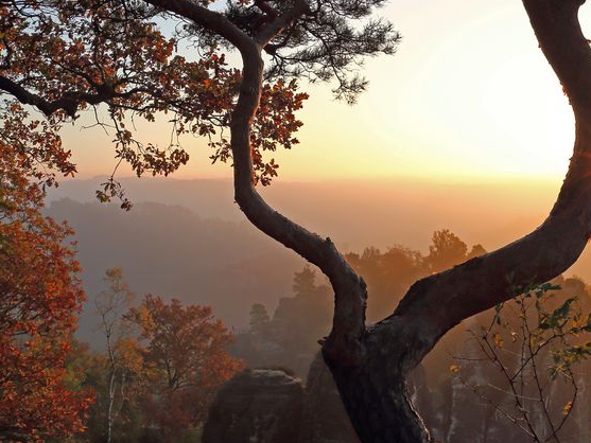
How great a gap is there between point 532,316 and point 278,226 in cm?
3410

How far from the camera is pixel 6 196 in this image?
19.3m

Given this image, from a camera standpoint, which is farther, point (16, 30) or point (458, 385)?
point (458, 385)

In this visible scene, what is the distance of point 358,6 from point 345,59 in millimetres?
877

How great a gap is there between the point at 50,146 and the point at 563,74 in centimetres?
929

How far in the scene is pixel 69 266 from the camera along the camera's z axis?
21466 mm

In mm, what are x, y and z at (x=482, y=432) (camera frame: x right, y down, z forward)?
(12059, 13727, 35873)

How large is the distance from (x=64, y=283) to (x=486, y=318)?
92.2 feet

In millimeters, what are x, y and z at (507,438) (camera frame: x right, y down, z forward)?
(13611, 13972, 35694)

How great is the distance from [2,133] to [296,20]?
5.72 metres

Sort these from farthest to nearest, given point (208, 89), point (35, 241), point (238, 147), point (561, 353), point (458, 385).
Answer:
1. point (458, 385)
2. point (35, 241)
3. point (208, 89)
4. point (238, 147)
5. point (561, 353)

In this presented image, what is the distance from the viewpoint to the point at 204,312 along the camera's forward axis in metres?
46.5

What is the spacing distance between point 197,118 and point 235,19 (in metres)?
1.54

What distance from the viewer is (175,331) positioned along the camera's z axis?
4516 centimetres

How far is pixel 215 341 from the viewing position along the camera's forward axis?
4559cm

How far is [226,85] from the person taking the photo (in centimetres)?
829

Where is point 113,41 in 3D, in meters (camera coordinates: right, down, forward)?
(-2.90, -2.85, 8.58)

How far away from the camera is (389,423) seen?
170 inches

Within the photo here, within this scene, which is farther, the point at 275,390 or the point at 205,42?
the point at 275,390

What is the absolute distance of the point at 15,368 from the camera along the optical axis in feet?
60.4

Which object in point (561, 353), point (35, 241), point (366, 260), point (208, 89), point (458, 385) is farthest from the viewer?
point (366, 260)

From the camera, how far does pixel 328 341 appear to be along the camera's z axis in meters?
4.57
